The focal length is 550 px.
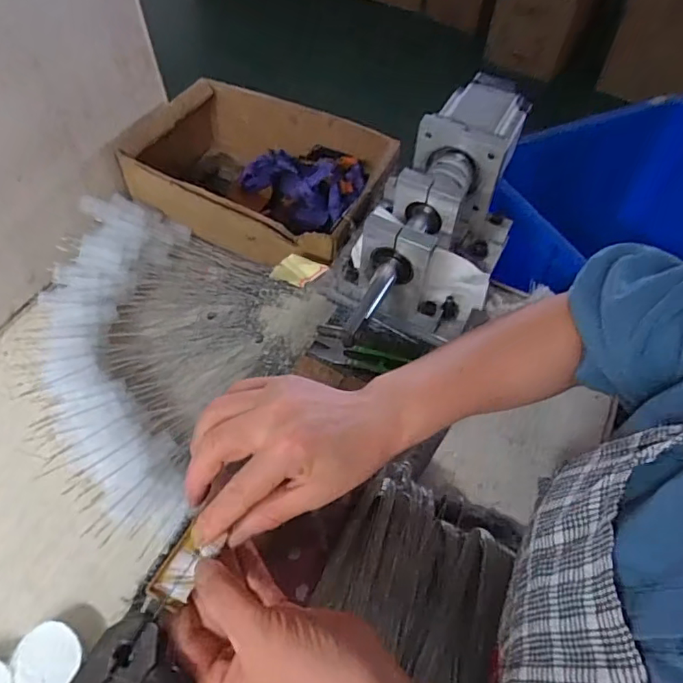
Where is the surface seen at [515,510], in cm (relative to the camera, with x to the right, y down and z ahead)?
(15.9, 15.5, 50.1)

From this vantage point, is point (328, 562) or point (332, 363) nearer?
point (328, 562)

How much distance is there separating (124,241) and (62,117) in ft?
0.442

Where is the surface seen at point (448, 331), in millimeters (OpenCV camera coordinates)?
(102, -9, 521)

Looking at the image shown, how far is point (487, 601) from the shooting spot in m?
0.434

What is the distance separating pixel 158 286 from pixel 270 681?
0.422m

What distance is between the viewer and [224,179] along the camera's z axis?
0.736m

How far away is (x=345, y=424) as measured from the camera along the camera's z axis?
1.059ft

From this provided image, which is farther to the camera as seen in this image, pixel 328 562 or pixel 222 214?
pixel 222 214

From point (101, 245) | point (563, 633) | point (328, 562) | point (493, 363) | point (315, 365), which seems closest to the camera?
point (563, 633)

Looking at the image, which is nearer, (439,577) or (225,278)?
(439,577)

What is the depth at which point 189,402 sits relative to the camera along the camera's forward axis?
0.521 metres

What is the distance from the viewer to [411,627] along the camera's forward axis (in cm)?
41.0

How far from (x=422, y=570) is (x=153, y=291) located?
38.6 centimetres

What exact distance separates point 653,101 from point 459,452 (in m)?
0.749

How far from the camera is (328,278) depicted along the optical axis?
1.822ft

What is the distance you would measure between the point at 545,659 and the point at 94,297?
1.616 feet

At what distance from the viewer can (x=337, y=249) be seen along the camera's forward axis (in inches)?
22.61

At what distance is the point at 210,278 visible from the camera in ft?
2.011

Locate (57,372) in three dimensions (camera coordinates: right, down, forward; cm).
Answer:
(-25.5, 2.7, 49.2)

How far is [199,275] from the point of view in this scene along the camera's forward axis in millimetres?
611

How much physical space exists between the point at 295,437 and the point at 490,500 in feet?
0.904

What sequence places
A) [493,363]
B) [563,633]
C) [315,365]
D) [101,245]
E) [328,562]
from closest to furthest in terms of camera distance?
[563,633] < [493,363] < [328,562] < [315,365] < [101,245]
